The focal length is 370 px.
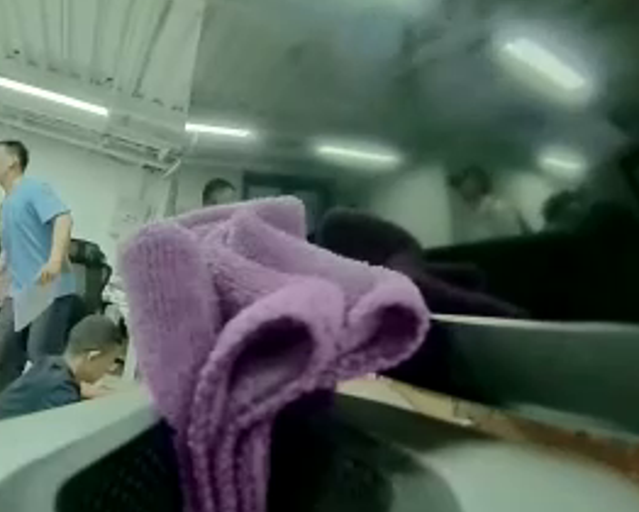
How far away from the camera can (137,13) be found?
6.839 ft

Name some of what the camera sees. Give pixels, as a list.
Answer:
- purple cloth [254,357]

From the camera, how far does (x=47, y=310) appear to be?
163.4cm

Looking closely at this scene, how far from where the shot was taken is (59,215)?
1.601m

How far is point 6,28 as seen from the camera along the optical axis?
2.034 meters

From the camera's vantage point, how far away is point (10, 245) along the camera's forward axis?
1.552m

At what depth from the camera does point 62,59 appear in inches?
101.66
